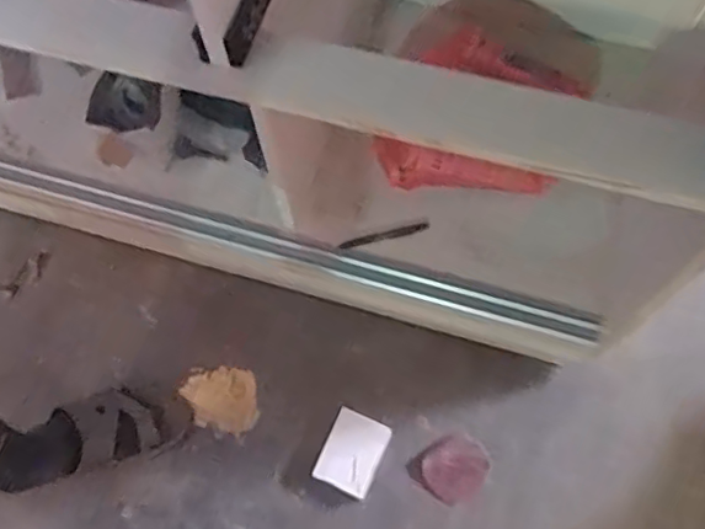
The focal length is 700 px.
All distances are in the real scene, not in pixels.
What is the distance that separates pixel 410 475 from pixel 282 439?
0.654ft

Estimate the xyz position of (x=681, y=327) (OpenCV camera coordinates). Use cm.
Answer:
(55.1, 10.6, 119.0)

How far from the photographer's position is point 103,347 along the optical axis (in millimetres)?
1122

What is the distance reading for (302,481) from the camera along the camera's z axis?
40.59 inches

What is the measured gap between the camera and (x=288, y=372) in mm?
1104

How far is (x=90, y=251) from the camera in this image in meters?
1.191

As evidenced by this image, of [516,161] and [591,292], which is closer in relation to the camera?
[516,161]

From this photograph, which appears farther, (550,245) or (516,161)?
(550,245)

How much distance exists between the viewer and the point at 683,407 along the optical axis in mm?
1129

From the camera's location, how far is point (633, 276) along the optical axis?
99.3 cm

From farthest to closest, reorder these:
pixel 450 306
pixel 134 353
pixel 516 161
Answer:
pixel 134 353 → pixel 450 306 → pixel 516 161

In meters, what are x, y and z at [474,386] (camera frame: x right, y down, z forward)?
(0.186, 0.187, 1.073)

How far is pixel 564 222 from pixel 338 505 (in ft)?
1.725

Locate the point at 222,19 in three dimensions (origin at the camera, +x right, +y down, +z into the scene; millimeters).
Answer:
(-109, -204, 576)

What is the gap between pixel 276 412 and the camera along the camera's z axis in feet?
3.538

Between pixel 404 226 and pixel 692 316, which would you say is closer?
pixel 404 226

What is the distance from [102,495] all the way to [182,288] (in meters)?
0.342

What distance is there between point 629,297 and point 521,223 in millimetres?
182

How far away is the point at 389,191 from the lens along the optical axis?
1.059 meters

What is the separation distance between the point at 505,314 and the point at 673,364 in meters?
0.362

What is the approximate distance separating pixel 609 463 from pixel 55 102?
3.477 feet

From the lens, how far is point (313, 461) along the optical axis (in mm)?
1037

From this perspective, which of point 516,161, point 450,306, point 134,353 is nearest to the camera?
point 516,161
